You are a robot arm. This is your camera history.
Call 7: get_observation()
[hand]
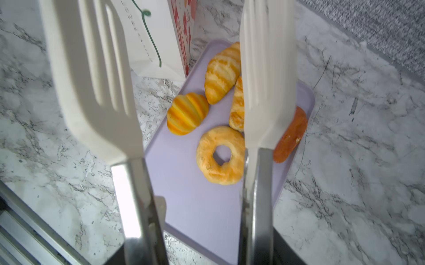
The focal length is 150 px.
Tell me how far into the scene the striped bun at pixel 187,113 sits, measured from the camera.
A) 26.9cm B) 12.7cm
A
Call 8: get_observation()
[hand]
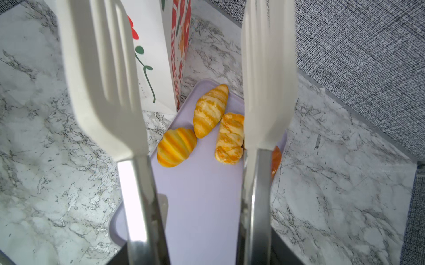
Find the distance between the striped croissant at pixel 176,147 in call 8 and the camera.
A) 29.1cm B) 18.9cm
A
